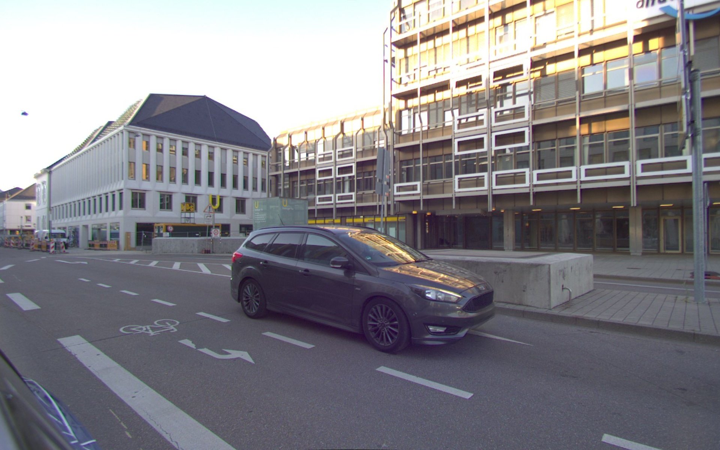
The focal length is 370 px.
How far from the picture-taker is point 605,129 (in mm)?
21489

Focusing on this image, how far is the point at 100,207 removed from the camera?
47.1m

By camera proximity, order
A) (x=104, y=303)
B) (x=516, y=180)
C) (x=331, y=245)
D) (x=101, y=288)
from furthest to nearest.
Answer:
(x=516, y=180)
(x=101, y=288)
(x=104, y=303)
(x=331, y=245)

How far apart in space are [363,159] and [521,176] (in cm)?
1420

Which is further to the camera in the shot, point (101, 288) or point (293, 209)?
point (293, 209)

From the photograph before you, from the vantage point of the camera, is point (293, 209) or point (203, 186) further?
point (203, 186)

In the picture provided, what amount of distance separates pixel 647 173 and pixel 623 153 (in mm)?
8252

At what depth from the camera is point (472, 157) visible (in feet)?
92.8

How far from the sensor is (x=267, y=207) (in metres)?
28.1

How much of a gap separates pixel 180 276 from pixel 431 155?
20.8 meters

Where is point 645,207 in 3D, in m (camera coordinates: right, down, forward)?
(20.03, -1.08, 25.75)

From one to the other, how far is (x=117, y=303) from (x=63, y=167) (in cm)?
6848

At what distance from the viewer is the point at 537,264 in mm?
6026

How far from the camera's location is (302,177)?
4013 cm

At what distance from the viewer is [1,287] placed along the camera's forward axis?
10461 mm

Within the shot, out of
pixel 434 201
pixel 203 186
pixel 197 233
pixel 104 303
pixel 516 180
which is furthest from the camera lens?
pixel 203 186

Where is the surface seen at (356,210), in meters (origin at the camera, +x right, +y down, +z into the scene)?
(0.23, -1.15, 34.71)

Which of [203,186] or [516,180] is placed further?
[203,186]

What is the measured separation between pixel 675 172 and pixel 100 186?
55.1m

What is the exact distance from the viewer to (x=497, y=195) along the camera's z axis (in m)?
25.1

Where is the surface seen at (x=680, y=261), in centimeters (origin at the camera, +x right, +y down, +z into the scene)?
(1655, 188, 1899)

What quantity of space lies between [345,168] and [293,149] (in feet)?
27.1

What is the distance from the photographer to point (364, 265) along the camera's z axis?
15.5ft
